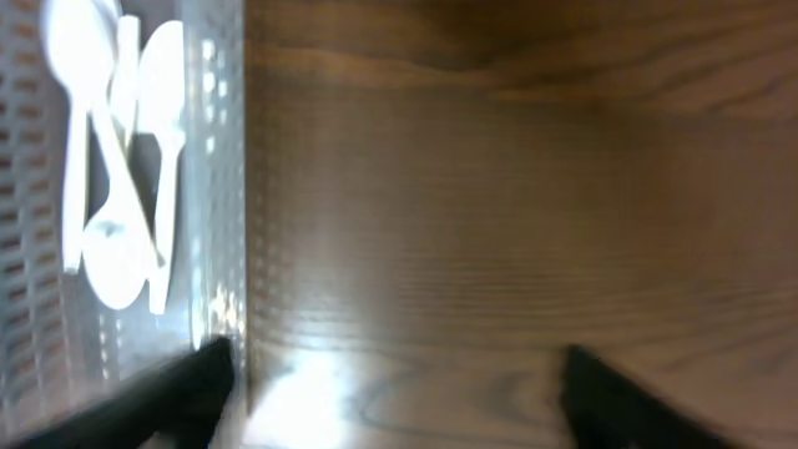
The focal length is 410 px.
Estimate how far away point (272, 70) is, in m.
0.236
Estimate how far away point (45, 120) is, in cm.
22.5
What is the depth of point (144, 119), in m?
0.230
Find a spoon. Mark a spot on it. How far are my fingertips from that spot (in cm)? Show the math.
Where the fingertips would meet: pixel (394, 371), depth ≈ 9.5 cm
Spoon: pixel (162, 79), depth ≈ 22.6 cm
Forward = object depth - fingertip depth = 22.6 - 9.5 = 13.1 cm
Right of the fingertips ≈ -13.0 cm
Down from the fingertips ≈ -11.5 cm
Straight-line distance = √(forward² + right² + down²) = √(13.1² + (-13.0)² + (-11.5)²) = 21.7 cm
